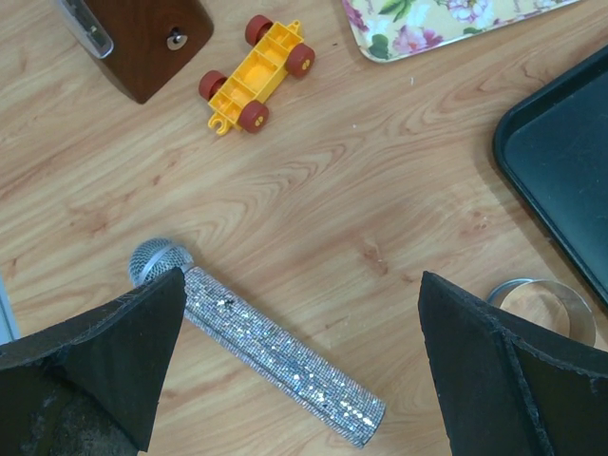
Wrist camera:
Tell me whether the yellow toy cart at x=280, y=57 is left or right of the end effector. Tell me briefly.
Left, no doubt.
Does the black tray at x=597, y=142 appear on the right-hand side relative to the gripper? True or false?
True.
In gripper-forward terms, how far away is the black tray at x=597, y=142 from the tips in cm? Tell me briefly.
About 18.5 cm.
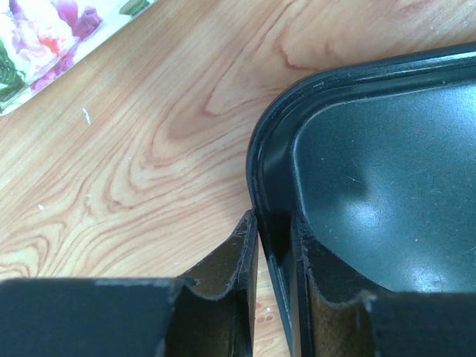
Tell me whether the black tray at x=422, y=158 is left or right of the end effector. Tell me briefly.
Right, no doubt.
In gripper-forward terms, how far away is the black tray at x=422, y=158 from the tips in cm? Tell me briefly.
About 1.5 cm.
